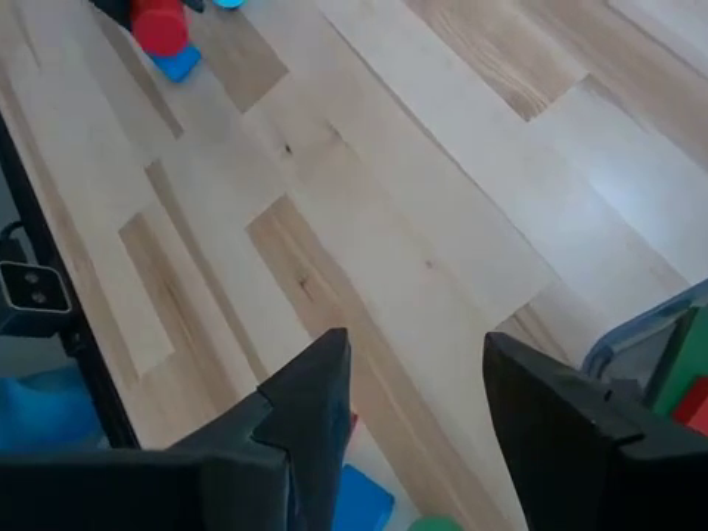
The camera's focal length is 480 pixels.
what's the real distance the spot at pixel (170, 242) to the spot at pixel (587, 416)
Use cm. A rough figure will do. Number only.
33

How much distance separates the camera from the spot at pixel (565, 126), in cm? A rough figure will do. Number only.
26

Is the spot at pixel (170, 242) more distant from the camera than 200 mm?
Yes.

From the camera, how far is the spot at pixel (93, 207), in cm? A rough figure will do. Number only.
38

